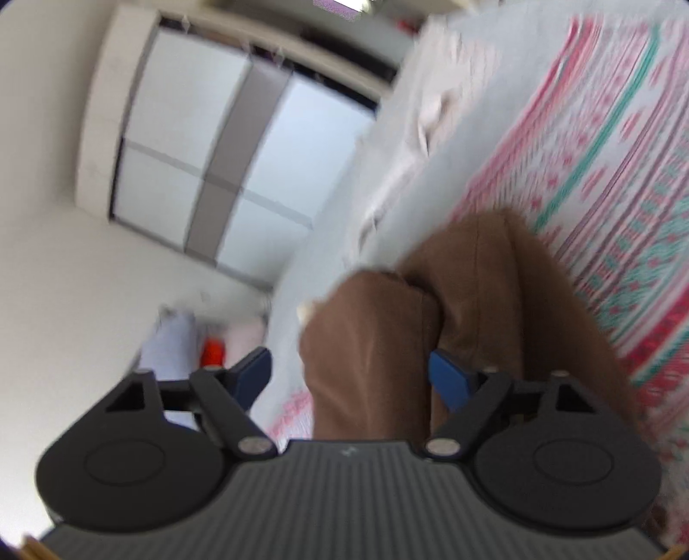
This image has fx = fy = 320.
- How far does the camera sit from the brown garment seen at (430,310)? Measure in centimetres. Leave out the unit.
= 18.4
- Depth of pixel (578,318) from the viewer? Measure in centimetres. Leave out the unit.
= 15.4
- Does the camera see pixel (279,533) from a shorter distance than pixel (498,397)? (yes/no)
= yes
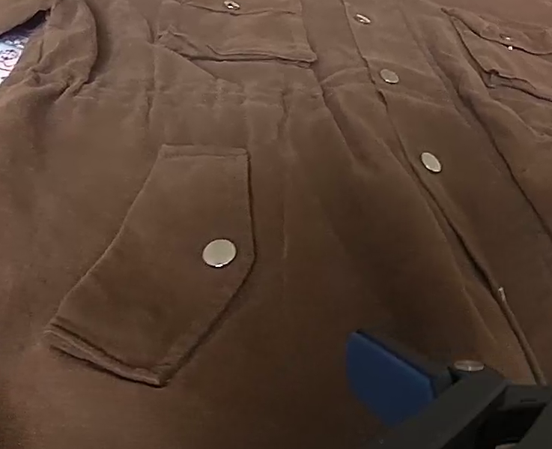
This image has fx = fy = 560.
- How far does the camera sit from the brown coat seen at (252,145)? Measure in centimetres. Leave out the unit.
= 29.5
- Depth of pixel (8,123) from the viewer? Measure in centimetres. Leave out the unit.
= 26.8
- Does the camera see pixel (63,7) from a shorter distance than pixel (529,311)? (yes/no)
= no
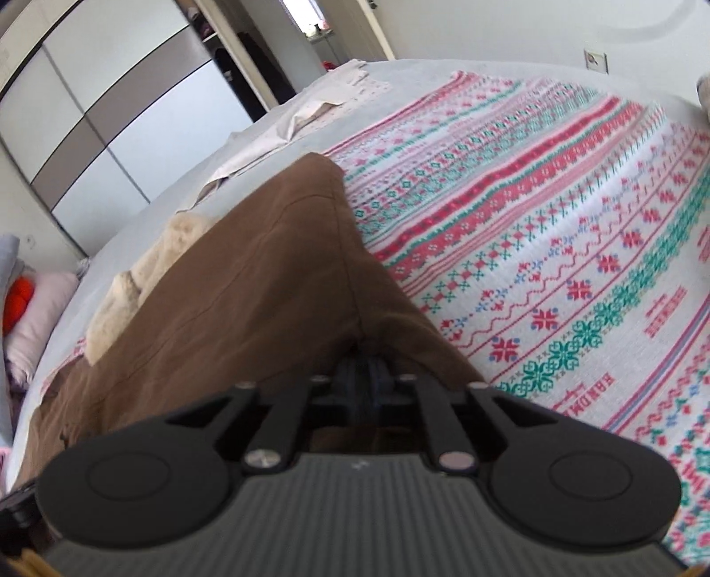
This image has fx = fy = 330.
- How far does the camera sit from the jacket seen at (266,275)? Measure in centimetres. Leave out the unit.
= 20.3
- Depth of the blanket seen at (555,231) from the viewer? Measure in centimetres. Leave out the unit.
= 17.4
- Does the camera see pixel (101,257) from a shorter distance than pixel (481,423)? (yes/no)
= no
